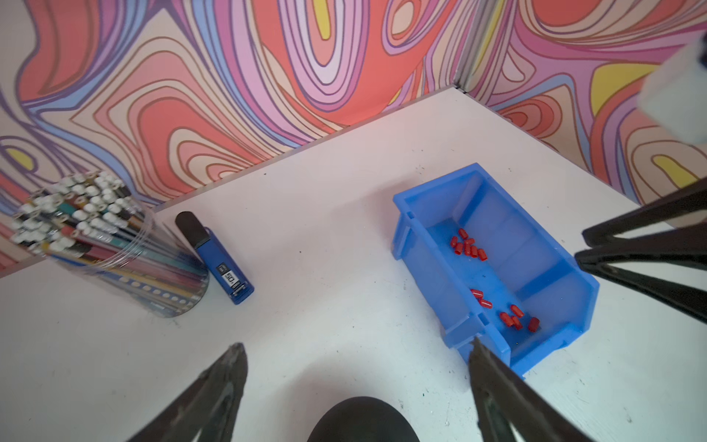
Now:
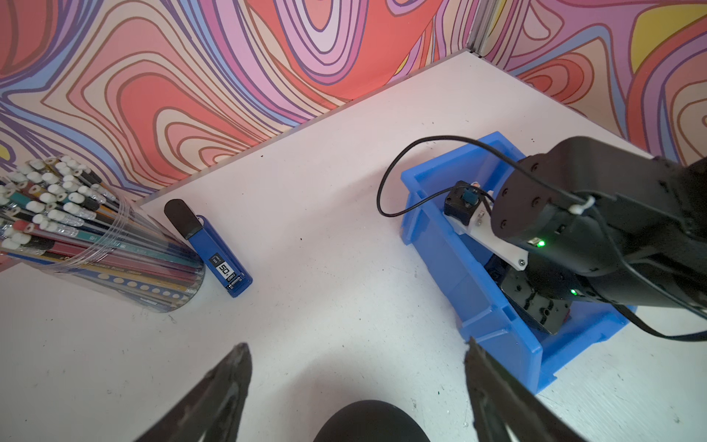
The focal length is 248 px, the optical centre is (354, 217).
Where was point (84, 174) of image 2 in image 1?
[120, 187]
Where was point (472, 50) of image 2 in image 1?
[458, 86]
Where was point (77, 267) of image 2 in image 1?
[104, 270]
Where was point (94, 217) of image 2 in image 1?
[126, 225]
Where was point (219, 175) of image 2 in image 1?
[224, 190]
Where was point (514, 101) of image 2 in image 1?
[494, 134]
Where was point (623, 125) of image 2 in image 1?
[588, 159]
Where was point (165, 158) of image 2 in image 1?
[175, 173]
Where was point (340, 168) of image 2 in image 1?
[337, 188]
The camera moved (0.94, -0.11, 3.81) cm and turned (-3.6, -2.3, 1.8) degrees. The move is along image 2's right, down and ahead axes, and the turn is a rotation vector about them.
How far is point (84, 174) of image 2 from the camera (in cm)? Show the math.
Match in image 1: (120, 187)
Lens distortion: small
With the camera's turn undone = (120, 187) rotated by (3.6, 2.3, -1.8) degrees = (135, 179)
Disparity in x = 135 - 84 = 51 px
Pixels from centre = 135 - 354 = -219 px
Depth = (focal length * move right - pixels from centre * move ahead) / disparity = (248 * 0.94 - (-219) * 3.81) / 51 = (233.12 - (-834.39)) / 51 = 1067.51 / 51 = 20.9 cm
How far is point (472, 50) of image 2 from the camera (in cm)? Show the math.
Match in image 1: (458, 86)
Lens distortion: small, but non-square pixels can throw off triangulation
Estimated depth ~ 71.1 cm
